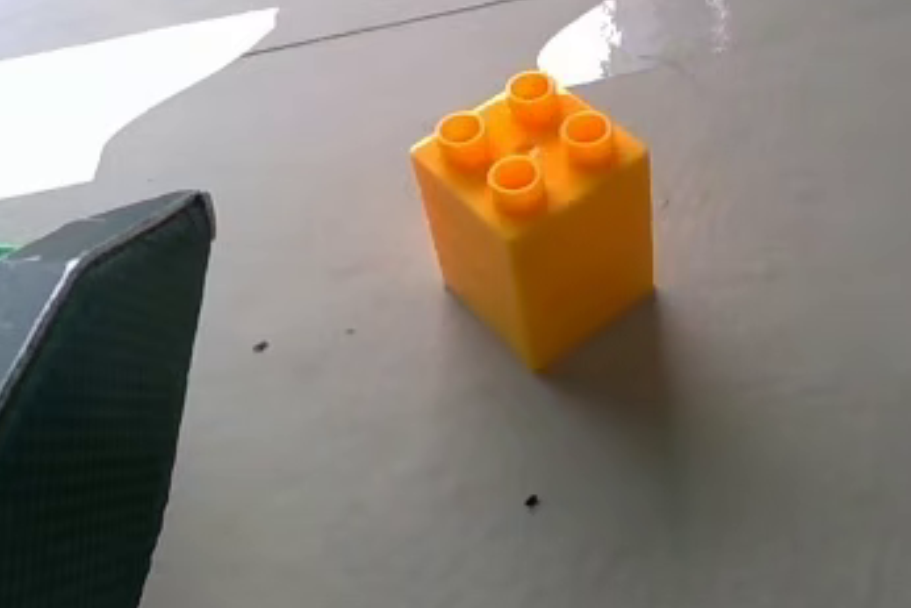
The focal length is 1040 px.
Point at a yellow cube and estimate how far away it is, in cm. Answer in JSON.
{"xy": [535, 211], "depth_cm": 17.6}
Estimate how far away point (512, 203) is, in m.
0.17
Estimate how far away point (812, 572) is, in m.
0.16
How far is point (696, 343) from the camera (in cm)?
19.3
